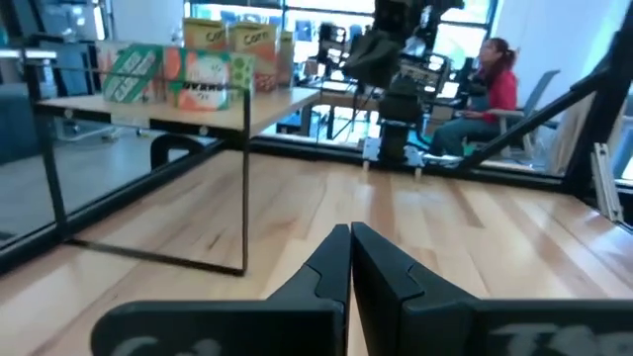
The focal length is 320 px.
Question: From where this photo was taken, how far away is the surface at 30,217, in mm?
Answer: 1847 mm

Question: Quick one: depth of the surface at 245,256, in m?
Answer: 0.314 m

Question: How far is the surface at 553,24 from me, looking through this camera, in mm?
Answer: 3324 mm

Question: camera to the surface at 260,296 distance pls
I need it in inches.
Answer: 11.8 in

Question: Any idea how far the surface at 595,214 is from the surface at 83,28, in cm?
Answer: 445.5 cm

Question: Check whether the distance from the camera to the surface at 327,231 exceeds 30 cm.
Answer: yes

